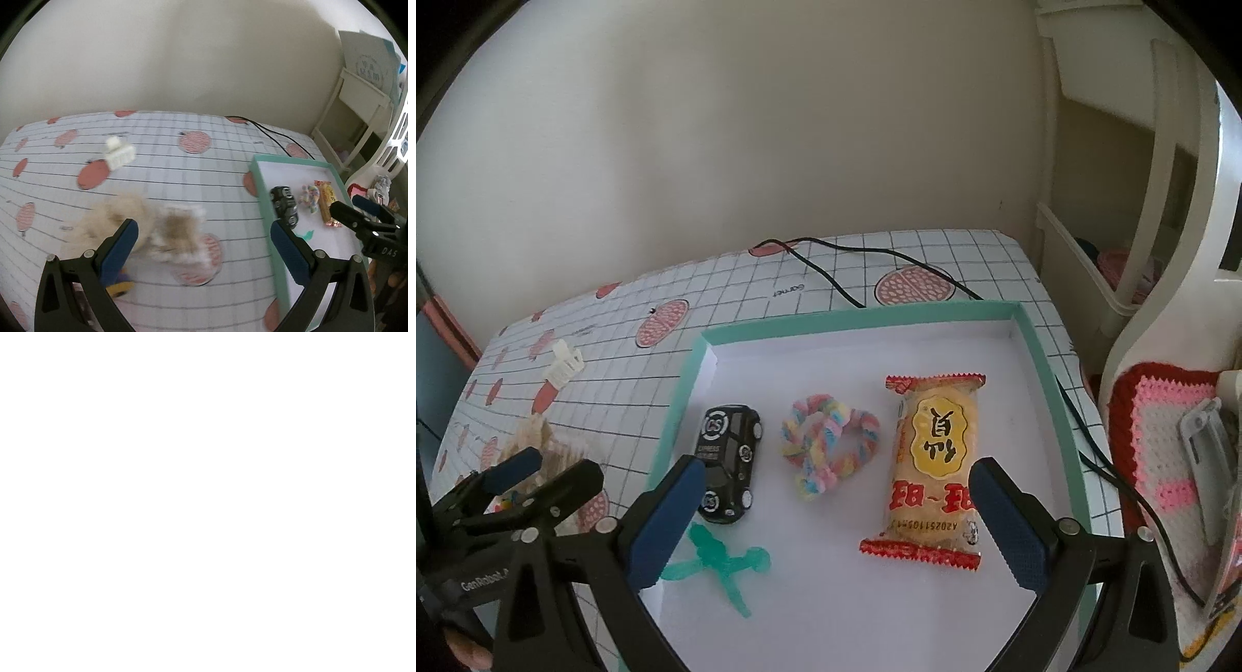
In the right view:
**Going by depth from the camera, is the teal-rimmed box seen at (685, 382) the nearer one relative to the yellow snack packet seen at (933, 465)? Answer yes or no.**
No

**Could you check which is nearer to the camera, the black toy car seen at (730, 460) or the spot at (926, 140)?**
The black toy car seen at (730, 460)

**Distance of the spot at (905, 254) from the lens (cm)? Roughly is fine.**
29 cm

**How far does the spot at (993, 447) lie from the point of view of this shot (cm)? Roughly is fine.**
16 cm

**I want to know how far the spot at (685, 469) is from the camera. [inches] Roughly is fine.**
3 in

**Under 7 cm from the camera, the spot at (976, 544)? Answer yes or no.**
No

